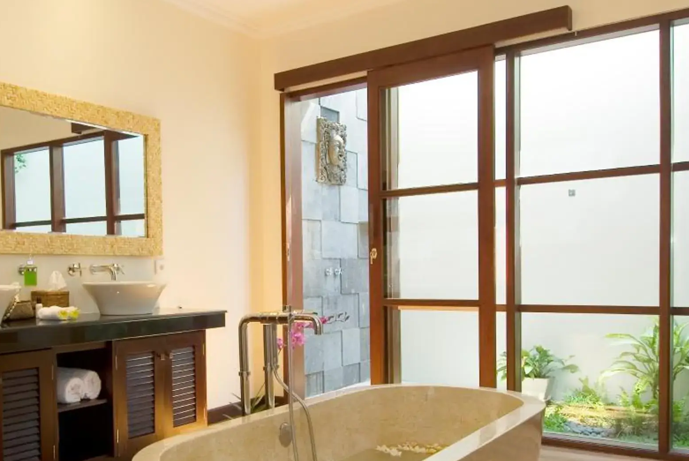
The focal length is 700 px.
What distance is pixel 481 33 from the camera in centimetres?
449

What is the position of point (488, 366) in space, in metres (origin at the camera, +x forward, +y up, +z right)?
(4.41, -0.84, 0.86)

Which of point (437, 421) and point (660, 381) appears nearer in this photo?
point (437, 421)

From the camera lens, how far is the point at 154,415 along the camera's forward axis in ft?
11.8

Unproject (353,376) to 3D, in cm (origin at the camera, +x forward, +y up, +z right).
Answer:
(595, -124, 6)

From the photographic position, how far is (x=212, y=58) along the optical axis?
4924 mm

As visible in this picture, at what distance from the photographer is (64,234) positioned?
12.0 feet

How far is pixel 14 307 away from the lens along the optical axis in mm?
3048

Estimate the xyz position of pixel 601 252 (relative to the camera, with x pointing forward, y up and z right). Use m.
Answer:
(4.30, -0.15, 1.43)

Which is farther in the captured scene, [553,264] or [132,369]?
[553,264]

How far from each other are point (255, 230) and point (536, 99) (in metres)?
2.05

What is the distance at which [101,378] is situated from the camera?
338 cm

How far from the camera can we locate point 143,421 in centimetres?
352

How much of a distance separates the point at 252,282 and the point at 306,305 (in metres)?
0.47

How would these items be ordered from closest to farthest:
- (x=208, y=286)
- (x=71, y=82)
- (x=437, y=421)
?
(x=437, y=421) < (x=71, y=82) < (x=208, y=286)

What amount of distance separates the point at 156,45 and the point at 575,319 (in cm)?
304

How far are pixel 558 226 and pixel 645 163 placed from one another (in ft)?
1.80

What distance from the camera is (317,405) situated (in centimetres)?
276

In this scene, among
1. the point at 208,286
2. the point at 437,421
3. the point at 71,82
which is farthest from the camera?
the point at 208,286

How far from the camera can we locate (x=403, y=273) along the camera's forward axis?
4.79 m

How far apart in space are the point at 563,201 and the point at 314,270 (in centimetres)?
190

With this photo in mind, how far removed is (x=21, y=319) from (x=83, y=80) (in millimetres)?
1495

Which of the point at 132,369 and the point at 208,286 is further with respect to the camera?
the point at 208,286
